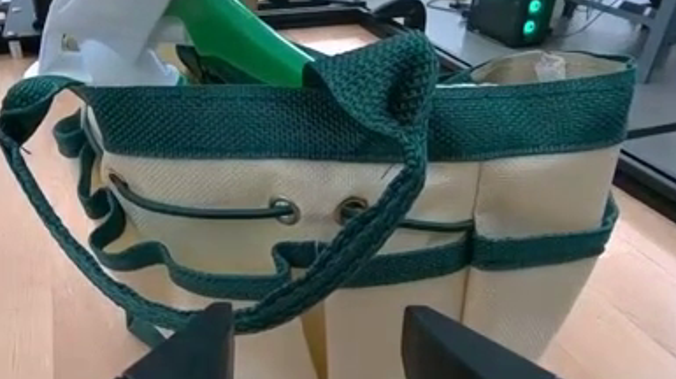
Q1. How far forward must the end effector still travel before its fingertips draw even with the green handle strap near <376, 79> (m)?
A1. 0.041

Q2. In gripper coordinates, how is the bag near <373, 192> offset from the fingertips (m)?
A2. 0.016 to the right / 0.013 up / 0.053 forward

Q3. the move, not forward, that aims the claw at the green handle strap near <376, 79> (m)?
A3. 0.013 to the right / 0.044 up

